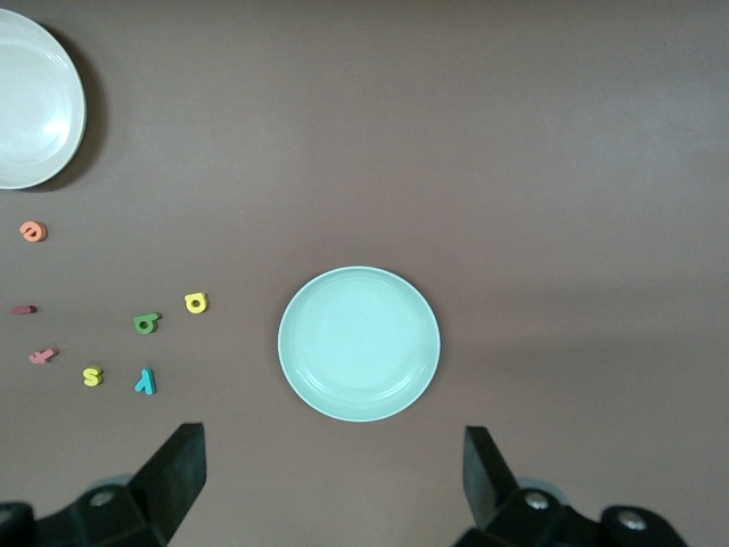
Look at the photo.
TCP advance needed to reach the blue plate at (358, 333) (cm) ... 39
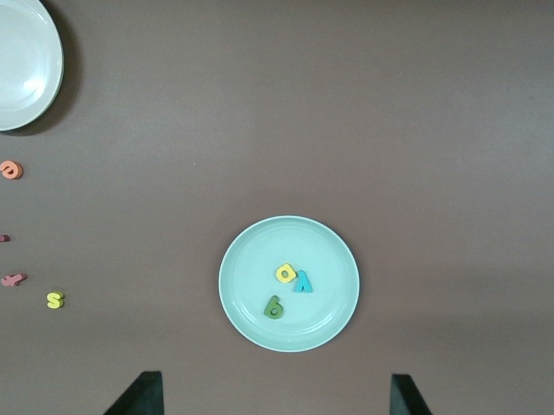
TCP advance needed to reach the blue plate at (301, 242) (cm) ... 39
